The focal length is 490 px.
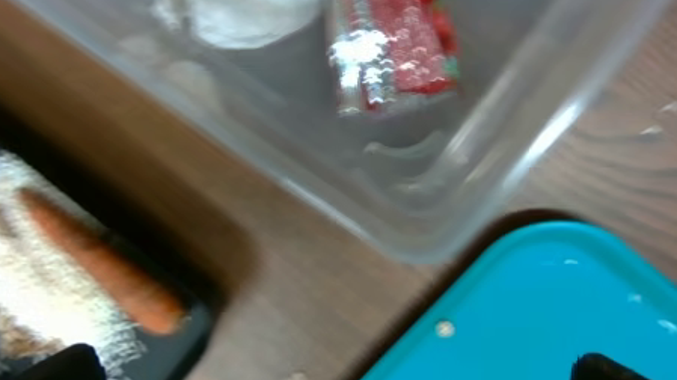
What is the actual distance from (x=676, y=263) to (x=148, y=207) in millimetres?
309

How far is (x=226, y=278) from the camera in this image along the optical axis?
0.305m

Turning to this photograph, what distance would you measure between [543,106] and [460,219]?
4.76 inches

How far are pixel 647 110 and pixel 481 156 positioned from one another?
89 mm

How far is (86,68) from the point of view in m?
0.294

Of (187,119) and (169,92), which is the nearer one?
(169,92)

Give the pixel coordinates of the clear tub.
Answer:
(459, 205)

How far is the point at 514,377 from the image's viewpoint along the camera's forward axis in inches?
11.33

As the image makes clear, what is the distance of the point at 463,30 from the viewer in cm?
26.2

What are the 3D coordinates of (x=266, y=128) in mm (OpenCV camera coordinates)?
(-42, -35, 281)

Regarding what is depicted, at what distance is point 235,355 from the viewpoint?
1.023 ft

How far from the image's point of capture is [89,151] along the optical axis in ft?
0.993

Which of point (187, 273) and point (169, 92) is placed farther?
point (187, 273)

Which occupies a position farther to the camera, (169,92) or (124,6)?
(124,6)

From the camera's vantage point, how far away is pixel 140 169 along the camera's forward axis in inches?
11.83

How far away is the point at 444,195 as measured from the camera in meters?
0.275

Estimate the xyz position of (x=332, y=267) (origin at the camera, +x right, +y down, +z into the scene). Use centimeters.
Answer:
(-0.4, 4.7, 29.4)
